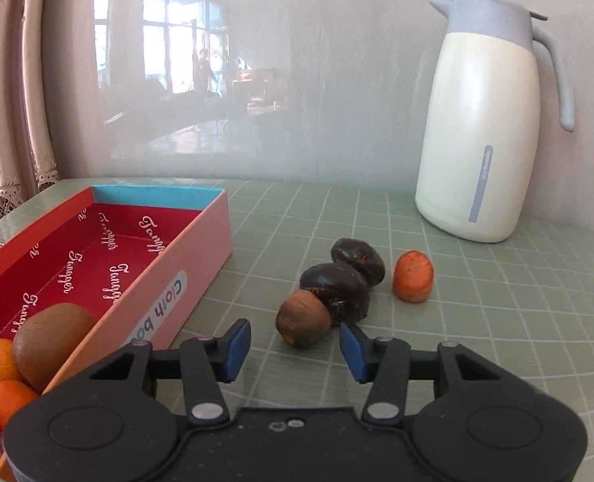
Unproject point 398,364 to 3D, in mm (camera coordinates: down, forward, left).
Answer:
(34, 75, -28)

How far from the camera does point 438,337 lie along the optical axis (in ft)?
0.55

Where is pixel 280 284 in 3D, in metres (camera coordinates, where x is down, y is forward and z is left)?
(0.031, 0.216, 0.012)

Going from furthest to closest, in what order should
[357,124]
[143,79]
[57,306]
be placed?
[143,79], [357,124], [57,306]

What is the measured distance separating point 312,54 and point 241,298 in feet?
1.05

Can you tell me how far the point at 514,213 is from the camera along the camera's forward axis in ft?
0.82

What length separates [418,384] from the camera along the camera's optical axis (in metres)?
0.14

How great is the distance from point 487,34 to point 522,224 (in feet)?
0.78

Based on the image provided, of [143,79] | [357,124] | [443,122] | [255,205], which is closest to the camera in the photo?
[443,122]

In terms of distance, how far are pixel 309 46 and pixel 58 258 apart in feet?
1.25

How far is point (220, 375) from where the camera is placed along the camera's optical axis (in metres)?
0.09

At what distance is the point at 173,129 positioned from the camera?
1.441 feet

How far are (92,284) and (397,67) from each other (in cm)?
40.8

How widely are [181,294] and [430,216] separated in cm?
24.9

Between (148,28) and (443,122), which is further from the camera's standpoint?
(148,28)

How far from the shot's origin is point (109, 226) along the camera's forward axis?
27.0 centimetres

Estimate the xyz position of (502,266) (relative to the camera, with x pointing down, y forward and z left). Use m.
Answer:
(0.021, 0.231, -0.193)

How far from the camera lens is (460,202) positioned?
0.835 ft

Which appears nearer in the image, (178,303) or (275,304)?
(178,303)

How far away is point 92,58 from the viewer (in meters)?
0.40

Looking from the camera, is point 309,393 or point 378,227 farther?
point 378,227

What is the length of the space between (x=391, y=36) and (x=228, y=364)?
15.42 inches

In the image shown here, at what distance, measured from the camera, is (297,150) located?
16.12 inches
